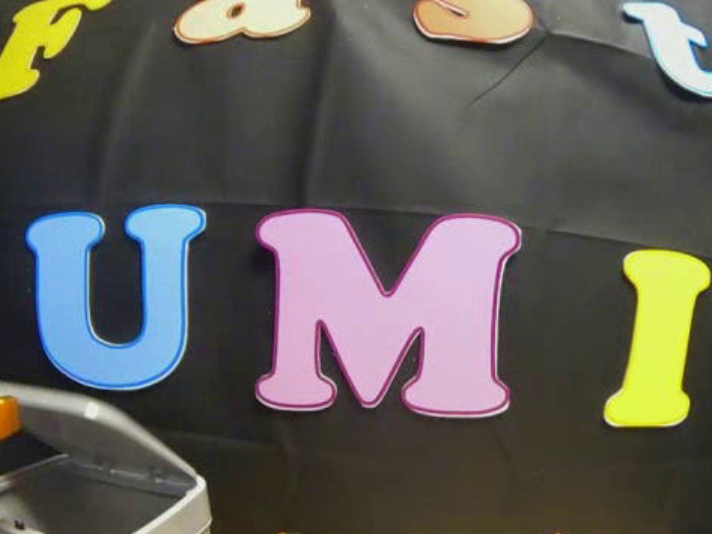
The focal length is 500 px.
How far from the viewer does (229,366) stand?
74.5 centimetres

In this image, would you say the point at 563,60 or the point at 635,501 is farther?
the point at 563,60

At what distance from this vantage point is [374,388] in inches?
28.85

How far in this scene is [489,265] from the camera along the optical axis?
0.744m

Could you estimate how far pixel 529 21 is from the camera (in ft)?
2.817

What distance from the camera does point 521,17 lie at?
0.861 m

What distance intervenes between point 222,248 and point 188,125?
0.257 meters

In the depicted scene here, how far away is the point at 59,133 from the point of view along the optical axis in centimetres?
73.7

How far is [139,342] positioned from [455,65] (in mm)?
782

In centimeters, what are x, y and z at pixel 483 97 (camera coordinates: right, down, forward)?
(22.0, -36.1, 81.2)

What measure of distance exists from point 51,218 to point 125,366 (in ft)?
1.044

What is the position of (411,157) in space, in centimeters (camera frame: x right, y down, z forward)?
(8.8, -21.0, 78.4)

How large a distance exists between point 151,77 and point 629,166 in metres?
0.888

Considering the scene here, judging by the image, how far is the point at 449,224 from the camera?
2.465 feet

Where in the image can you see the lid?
(110, 436)

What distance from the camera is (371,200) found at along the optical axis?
2.527 ft
